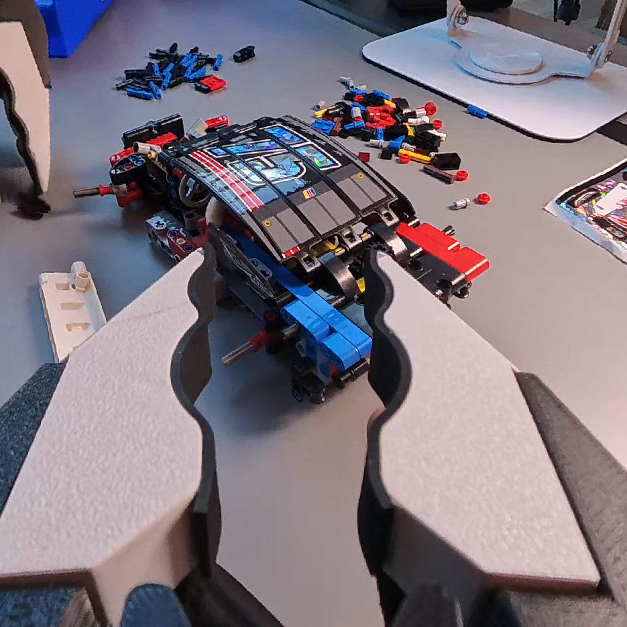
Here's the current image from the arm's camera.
Question: what is distance of the pins at (31, 208) to the camera
Answer: around 0.330 meters

Question: Between the booklet stand at (509, 72) and pixel (210, 414), which is further from where the shot was taken?
Answer: the booklet stand at (509, 72)

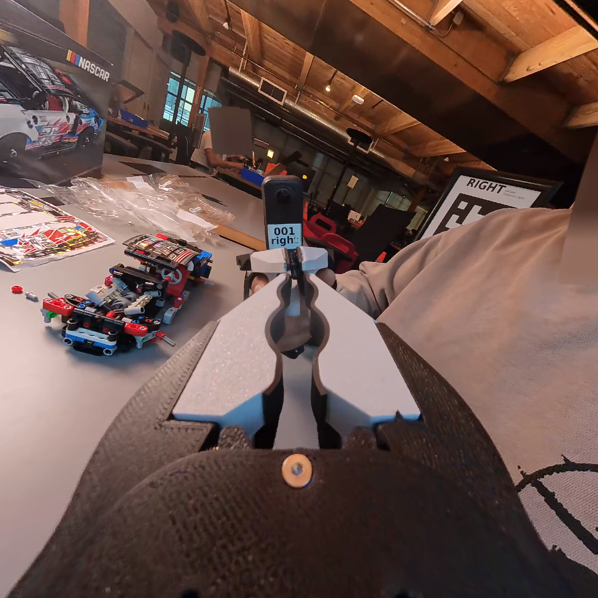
Question: what is distance of the sticker sheet at (42, 229) to the camera
Answer: around 0.346 meters

Question: Between the grey tabletop at (48, 404) and the partly built toy car at (129, 294), which is further from where the shot was taken?
Answer: the partly built toy car

